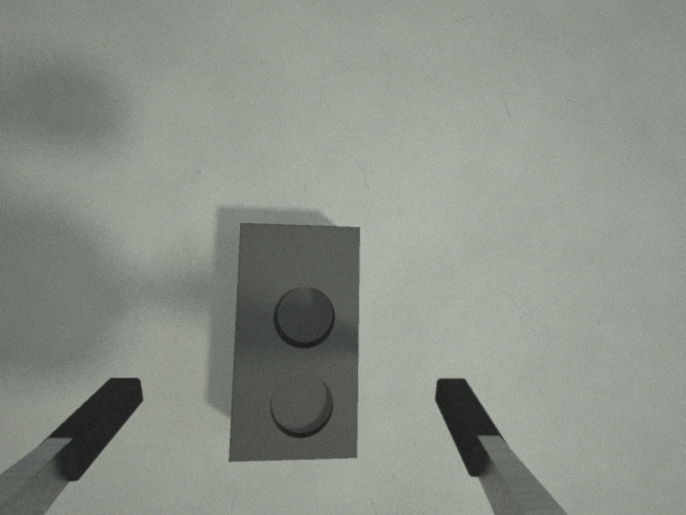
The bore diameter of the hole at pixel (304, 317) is 0.02 m.
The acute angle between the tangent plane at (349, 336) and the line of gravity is 90 degrees.
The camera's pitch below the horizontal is 82 degrees.
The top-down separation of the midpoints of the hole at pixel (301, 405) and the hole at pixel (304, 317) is 0.03 m.
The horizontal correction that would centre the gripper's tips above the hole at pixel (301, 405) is 0.01 m.
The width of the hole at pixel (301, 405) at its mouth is 0.02 m.
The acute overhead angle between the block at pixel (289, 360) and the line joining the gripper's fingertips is 90 degrees.
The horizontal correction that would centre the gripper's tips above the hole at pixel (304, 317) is 0.02 m.
